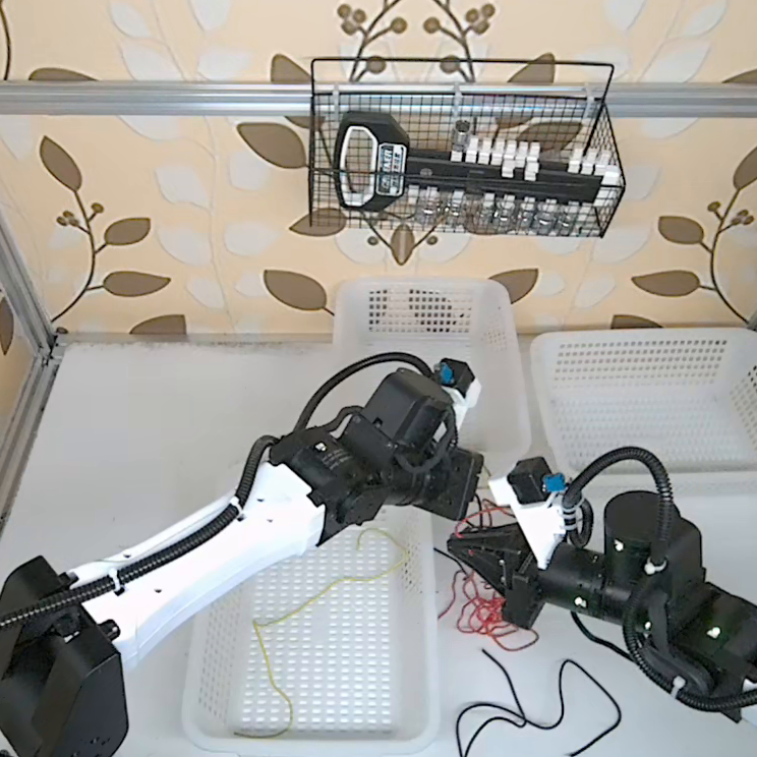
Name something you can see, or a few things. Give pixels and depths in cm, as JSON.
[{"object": "yellow cable", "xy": [387, 572], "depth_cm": 94.9}, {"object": "black cable", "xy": [474, 715], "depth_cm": 84.0}]
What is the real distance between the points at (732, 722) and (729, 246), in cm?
78.8
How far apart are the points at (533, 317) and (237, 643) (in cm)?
69.9
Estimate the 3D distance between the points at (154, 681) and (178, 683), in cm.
2.6
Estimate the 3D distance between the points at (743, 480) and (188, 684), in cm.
79.4
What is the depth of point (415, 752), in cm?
73.3
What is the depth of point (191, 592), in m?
0.48
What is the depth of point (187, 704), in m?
0.77
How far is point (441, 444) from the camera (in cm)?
72.5
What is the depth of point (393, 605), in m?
0.93
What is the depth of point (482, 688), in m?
0.87
